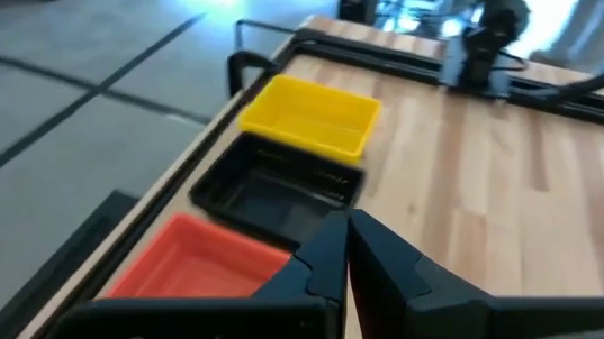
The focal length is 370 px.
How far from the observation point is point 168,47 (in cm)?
251.9

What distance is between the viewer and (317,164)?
418mm

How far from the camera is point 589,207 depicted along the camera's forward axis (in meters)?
0.518

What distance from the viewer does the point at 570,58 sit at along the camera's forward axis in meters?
2.380

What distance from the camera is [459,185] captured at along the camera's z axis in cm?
53.9

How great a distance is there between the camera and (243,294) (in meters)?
0.350

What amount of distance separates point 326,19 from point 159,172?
3.794 ft

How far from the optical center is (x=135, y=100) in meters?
2.102

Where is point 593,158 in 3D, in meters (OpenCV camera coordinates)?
(0.487, -0.018, 0.589)

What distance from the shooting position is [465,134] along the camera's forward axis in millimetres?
621

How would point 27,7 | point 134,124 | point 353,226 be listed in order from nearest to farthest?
point 353,226, point 134,124, point 27,7

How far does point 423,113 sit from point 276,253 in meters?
0.451

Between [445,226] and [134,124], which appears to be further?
[134,124]

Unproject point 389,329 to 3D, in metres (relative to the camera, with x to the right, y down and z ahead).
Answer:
(0.016, 0.030, 0.067)

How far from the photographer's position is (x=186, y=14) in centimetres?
288.8

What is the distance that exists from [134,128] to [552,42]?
2806mm

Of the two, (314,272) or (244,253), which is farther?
(244,253)

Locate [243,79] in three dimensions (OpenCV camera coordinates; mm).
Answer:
(-115, -179, 718)

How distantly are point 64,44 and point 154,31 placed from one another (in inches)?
23.43

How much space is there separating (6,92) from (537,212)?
2.644 m

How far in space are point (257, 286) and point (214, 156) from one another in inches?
8.65

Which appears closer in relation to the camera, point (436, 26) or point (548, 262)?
point (548, 262)

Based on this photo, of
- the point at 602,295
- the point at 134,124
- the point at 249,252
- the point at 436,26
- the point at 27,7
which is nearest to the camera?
the point at 249,252
